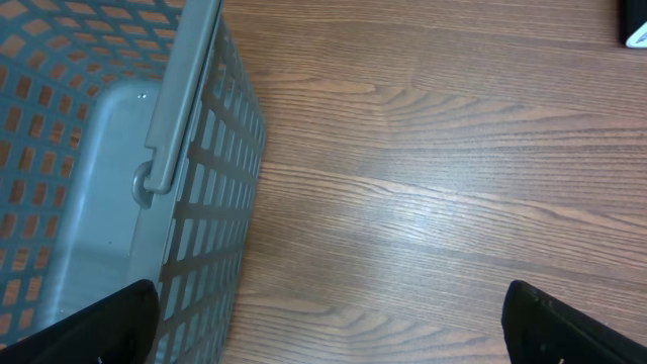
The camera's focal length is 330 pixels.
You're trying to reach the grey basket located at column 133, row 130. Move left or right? left
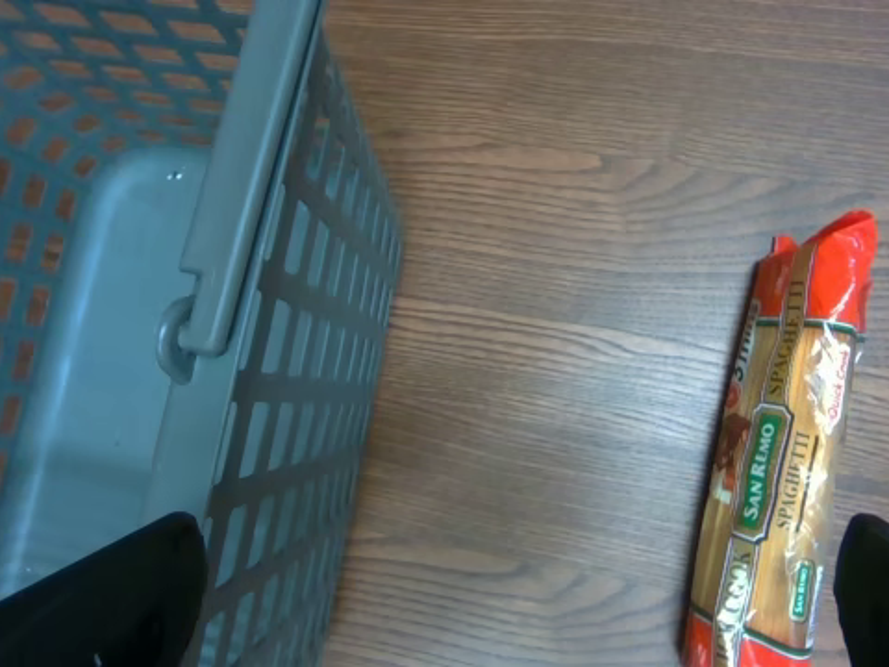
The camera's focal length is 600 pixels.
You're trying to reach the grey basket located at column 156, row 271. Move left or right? left
